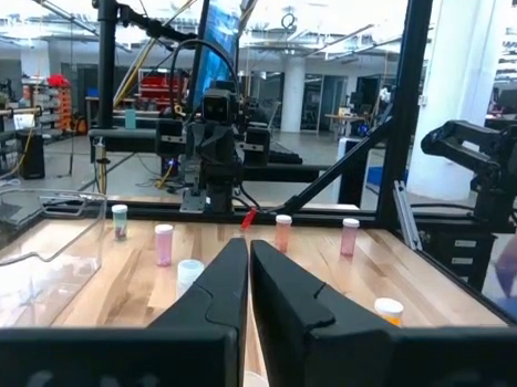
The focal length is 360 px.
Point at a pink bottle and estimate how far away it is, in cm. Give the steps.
Pixel: (350, 232)
Edges: (347, 256), (351, 219)
Size in pixels = √((351 - 347)² + (256 - 219)²) = 37 px
Real size ≈ 5.2 cm
Distance = focal length × real size / size in pixels = 360 × 5.2 / 37 = 50.6 cm
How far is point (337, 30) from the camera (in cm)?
349.1
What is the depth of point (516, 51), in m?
3.48
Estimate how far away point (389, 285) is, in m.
0.41
